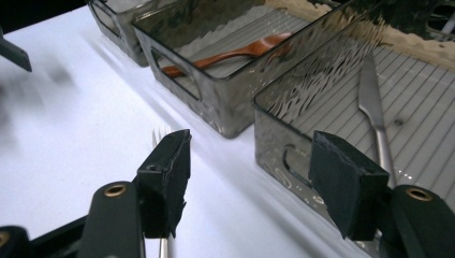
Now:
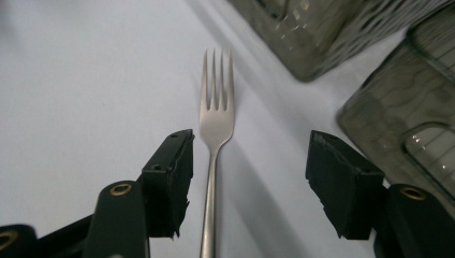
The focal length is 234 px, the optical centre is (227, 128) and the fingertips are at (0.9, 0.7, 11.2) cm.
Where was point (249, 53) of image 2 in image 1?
[190, 126]
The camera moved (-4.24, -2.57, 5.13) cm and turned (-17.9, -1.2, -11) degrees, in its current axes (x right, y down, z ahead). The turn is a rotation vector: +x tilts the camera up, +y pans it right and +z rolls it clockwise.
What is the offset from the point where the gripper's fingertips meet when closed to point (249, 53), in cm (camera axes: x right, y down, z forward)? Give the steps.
Match in image 1: (190, 126)
Lens distortion: small
Without the rotation = (190, 126) rotated by (17.9, 1.2, 11) degrees = (201, 44)
Shift in x = 201 − 249 = -48 px
Pixels from centre = 201 − 227 = -26 px
Depth = (focal length × move right − pixels from centre × move ahead) ÷ shift = (234 × (-4.24) − (-26) × 5.13) ÷ (-48) = (-992.16 − (-133.38)) ÷ (-48) = -858.78 ÷ (-48) = 17.9 cm
Right of the camera = (x − centre x) × depth ÷ focal length = (249 − 227) × 17.9 ÷ 234 = 1.7 cm
Down from the camera = (y − centre y) × depth ÷ focal length = (53 − 128) × 17.9 ÷ 234 = -5.7 cm
From the fingertips = (right, down, depth) − fingertips = (1.7, -5.7, 17.9) − (0.9, 0.7, 11.2) = (0.8, -6.4, 6.7) cm
If I closed now, would that point be between the fingertips? no
